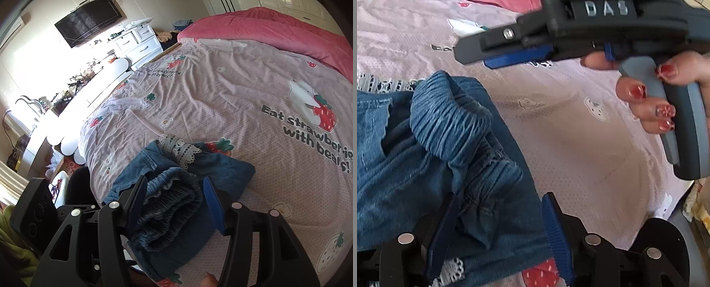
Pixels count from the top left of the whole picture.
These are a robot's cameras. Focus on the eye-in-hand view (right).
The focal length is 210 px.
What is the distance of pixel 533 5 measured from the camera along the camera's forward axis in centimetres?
73.4

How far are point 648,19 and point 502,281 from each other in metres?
0.20

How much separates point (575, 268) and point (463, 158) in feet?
0.30

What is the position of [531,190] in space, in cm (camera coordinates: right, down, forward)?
(-0.1, 4.0, 18.1)

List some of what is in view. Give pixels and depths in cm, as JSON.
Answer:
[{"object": "pink bed sheet", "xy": [569, 120], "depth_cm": 31.6}, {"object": "elastic waistband", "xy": [450, 120], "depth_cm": 12.2}]

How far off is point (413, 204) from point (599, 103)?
0.38 m

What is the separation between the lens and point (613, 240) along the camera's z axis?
228mm

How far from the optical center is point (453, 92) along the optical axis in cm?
14.1

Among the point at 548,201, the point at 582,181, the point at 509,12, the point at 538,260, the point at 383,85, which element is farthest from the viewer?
the point at 509,12

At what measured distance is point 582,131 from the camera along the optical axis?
311 millimetres

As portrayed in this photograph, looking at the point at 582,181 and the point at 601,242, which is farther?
the point at 582,181

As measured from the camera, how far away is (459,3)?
526 mm

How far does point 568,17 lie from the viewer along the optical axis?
3.21 inches

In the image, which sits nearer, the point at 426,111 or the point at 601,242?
the point at 601,242

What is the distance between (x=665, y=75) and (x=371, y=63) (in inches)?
13.88

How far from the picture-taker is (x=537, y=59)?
16.7 centimetres

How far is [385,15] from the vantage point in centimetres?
34.6

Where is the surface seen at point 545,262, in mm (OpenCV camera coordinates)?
(15, 107, 173)
